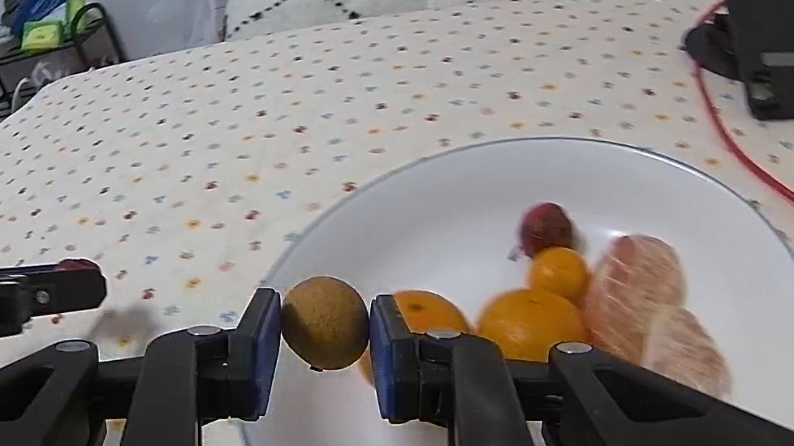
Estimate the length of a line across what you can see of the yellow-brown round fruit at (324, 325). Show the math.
Real size ≈ 2.1 cm
Edges: (322, 276), (326, 369)
Size in the image = √((326 − 322)² + (369 − 276)²) = 93 px
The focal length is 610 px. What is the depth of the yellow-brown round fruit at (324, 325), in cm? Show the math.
Distance from the camera = focal length × real size / size in the image = 610 × 2.1 / 93 = 13.8 cm
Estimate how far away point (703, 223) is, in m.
0.21
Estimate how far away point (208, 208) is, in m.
0.35
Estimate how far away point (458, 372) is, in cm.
8.5
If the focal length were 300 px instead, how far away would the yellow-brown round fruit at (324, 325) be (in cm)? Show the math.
Distance from the camera = focal length × real size / size in the image = 300 × 2.1 / 93 = 6.8 cm
